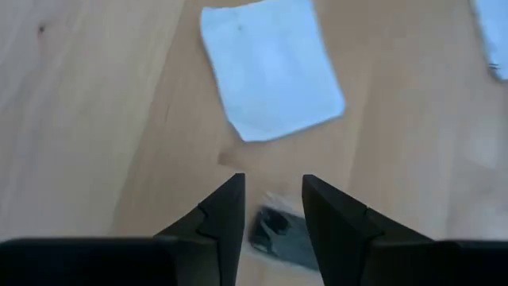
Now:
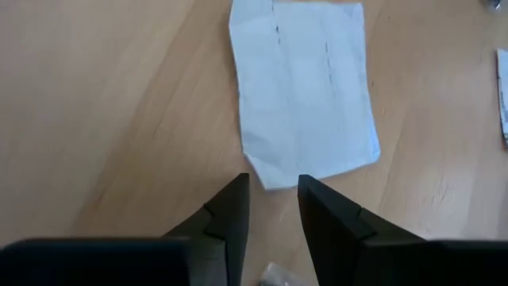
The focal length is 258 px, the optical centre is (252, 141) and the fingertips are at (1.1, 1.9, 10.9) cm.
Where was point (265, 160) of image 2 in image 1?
[245, 123]
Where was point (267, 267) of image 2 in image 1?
[266, 192]
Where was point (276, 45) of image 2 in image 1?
[243, 39]
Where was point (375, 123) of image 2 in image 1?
[338, 82]
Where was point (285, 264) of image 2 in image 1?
[279, 192]
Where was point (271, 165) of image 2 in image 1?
[251, 127]
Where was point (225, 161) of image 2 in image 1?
[217, 130]
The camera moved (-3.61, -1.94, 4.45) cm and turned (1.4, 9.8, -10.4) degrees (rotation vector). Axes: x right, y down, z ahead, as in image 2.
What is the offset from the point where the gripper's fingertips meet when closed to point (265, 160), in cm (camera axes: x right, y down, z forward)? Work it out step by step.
Match in image 1: (245, 123)
Lens distortion: small
Without the rotation = (245, 123) rotated by (-1.4, -9.8, 10.4) degrees = (203, 124)
Disparity in x = 203 − 265 = -62 px
Pixels from centre = 203 − 252 = -49 px
Depth = (focal length × move right − pixels from centre × move ahead) / disparity = (258 × (-3.61) − (-49) × 4.45) / (-62) = (-931.38 − (-218.05)) / (-62) = -713.33 / (-62) = 11.5 cm
Right of the camera = (x − centre x) × depth / focal length = (265 − 252) × 11.5 / 258 = 0.6 cm
Down from the camera = (y − centre y) × depth / focal length = (160 − 141) × 11.5 / 258 = 0.8 cm
Offset = (right, down, depth) − fingertips = (0.6, 0.8, 11.5) − (1.1, 1.9, 10.9) = (-0.5, -1.1, 0.6) cm
Between the fingers? maybe
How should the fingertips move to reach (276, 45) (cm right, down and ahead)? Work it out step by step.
Match in image 1: (243, 39)
Lens distortion: small
Without the rotation = (243, 39) rotated by (-1.4, -9.8, 10.4) degrees = (217, 41)
Disparity in x = 217 − 276 = -59 px
Pixels from centre = 217 − 252 = -35 px
Depth = (focal length × move right − pixels from centre × move ahead) / disparity = (258 × (-3.61) − (-35) × 4.45) / (-59) = (-931.38 − (-155.75)) / (-59) = -775.63 / (-59) = 13.1 cm
Right of the camera = (x − centre x) × depth / focal length = (276 − 252) × 13.1 / 258 = 1.2 cm
Down from the camera = (y − centre y) × depth / focal length = (45 − 141) × 13.1 / 258 = -4.9 cm
Offset = (right, down, depth) − fingertips = (1.2, -4.9, 13.1) − (1.1, 1.9, 10.9) = (0.1, -6.8, 2.2) cm
Between the fingers? no
